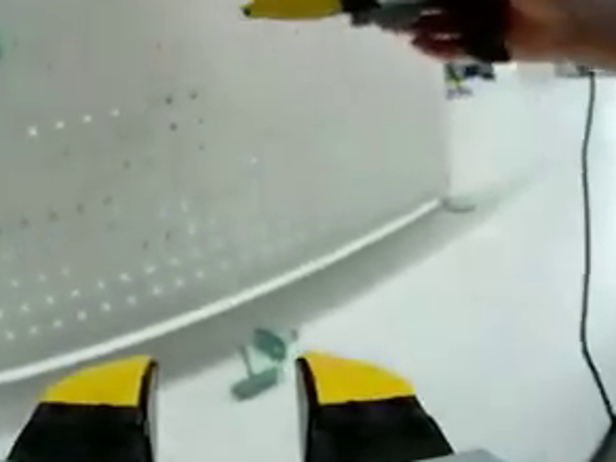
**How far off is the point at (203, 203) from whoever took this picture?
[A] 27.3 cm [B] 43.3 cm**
B

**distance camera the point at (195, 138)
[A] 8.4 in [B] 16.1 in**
B

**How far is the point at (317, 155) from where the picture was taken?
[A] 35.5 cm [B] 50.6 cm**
B

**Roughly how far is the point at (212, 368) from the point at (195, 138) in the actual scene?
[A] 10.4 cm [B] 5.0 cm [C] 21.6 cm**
C

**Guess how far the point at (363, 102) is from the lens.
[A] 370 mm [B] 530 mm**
B

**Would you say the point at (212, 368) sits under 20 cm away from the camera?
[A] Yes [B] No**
B

